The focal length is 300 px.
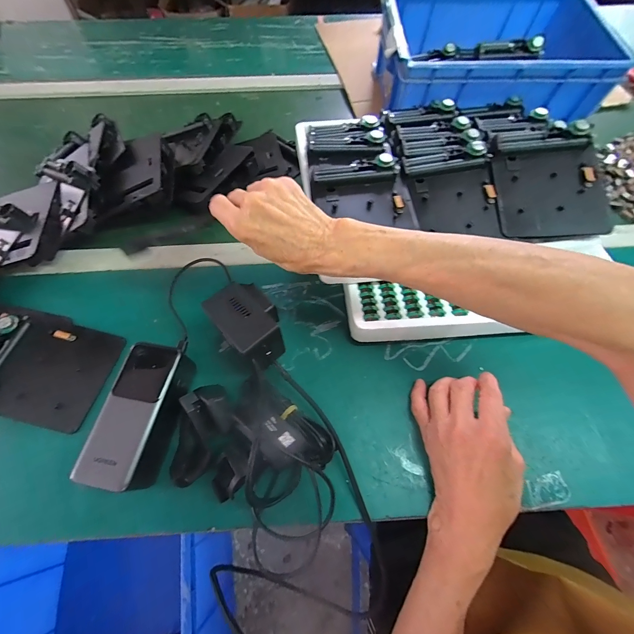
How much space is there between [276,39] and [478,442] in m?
0.915

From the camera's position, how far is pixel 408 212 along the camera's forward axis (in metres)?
0.343

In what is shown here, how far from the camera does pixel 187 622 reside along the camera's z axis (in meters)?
0.560

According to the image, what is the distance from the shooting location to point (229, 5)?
1.510 metres

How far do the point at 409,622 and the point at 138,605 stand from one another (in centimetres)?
98.4

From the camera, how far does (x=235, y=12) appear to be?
1528mm

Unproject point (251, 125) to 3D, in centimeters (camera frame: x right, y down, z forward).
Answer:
(-11.9, -34.4, 54.3)

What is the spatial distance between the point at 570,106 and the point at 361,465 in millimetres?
632

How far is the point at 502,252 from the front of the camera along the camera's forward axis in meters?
0.206

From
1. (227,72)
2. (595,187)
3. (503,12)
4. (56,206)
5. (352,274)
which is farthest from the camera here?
(227,72)

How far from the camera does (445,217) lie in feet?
1.157

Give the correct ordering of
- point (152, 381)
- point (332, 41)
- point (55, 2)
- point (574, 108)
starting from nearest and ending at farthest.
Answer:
point (152, 381) < point (574, 108) < point (332, 41) < point (55, 2)

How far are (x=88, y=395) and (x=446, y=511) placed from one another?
38.1 cm

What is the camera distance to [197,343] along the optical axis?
1.181ft

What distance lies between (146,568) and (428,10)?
1506mm

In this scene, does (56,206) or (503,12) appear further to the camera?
(503,12)

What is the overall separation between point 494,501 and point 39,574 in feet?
3.769

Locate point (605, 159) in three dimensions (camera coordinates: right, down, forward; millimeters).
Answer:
(491, -269, 522)

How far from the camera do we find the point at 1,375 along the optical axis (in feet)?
1.074

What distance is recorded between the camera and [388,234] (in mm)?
239

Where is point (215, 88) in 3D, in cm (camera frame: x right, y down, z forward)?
(-21.1, -47.4, 62.7)

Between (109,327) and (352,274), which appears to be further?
(109,327)

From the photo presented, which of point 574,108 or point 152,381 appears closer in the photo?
point 152,381
